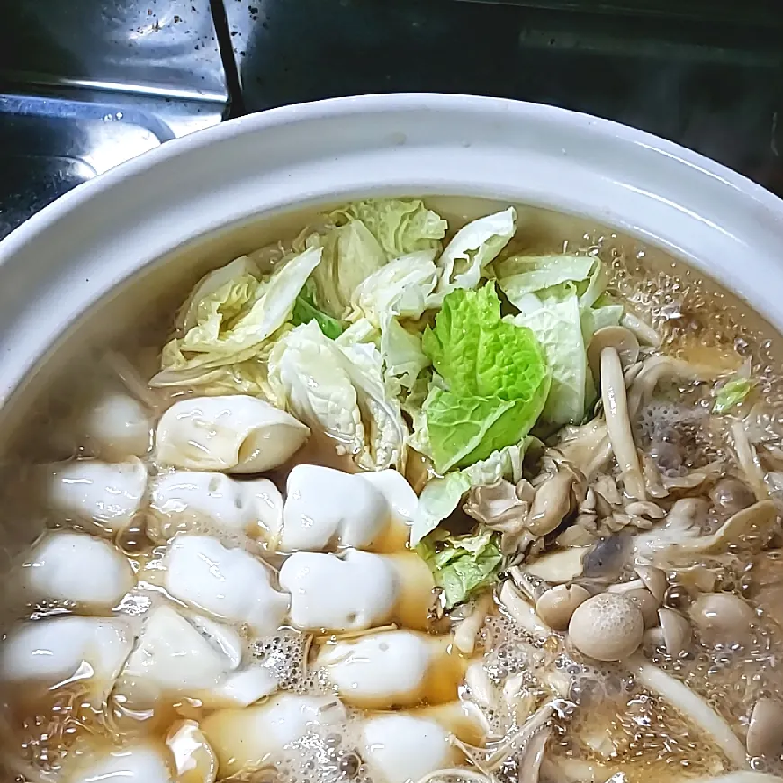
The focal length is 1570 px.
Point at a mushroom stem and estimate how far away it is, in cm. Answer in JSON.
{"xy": [620, 423], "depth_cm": 52.5}
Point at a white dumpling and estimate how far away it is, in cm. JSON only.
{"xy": [189, 665], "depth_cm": 48.6}
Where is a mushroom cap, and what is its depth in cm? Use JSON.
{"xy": [607, 626], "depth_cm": 47.9}
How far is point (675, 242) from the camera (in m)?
0.525
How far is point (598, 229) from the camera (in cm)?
53.8
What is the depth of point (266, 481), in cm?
52.8
